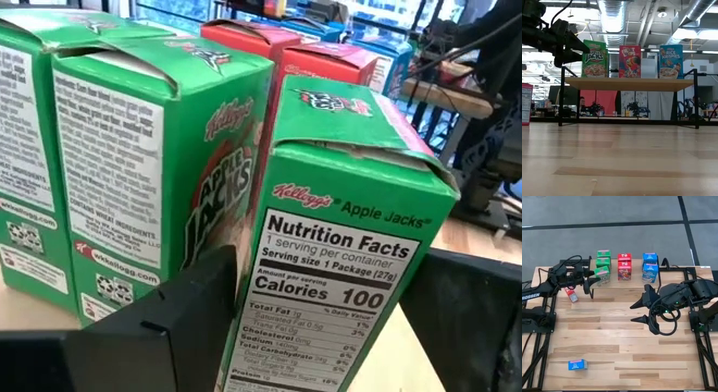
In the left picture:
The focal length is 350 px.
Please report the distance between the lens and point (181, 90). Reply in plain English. The camera is 3.7 inches from point (181, 90).
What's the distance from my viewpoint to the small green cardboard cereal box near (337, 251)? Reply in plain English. Approximately 3.1 inches.
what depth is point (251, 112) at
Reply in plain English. I'd say 5.5 inches.
